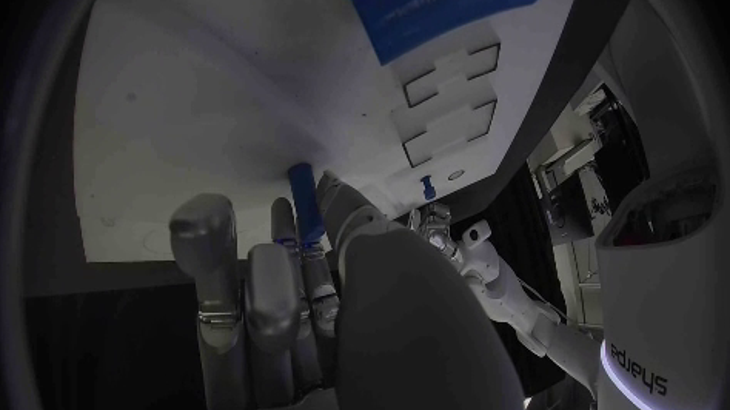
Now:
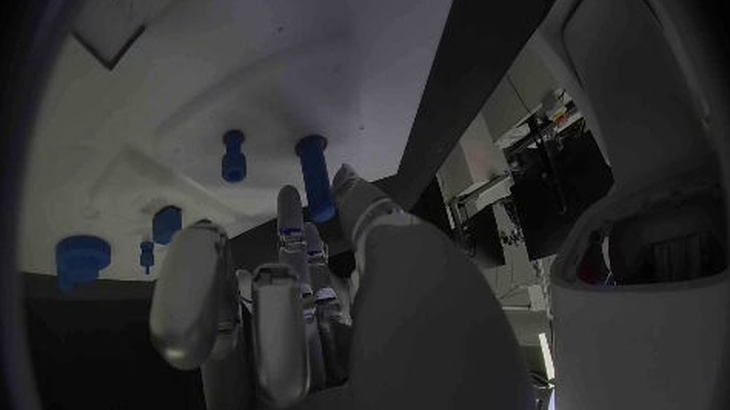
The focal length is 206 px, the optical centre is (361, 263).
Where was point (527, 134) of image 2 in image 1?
[604, 99]
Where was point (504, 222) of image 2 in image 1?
[593, 188]
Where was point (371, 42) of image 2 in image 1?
[492, 131]
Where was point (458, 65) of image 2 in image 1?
[533, 121]
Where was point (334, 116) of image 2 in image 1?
[472, 161]
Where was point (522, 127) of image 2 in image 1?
[598, 92]
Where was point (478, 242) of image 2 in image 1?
[566, 212]
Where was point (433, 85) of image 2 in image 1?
[519, 132]
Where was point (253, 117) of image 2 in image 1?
[439, 168]
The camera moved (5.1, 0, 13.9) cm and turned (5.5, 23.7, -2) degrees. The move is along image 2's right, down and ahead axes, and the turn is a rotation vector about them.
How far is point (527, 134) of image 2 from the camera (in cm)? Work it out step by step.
In image 1: (604, 99)
Lens distortion: too large to triangulate
Estimated depth ~ 81.1 cm
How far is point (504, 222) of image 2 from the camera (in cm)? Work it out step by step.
In image 1: (593, 188)
Lens distortion: too large to triangulate
Estimated depth ~ 300.3 cm
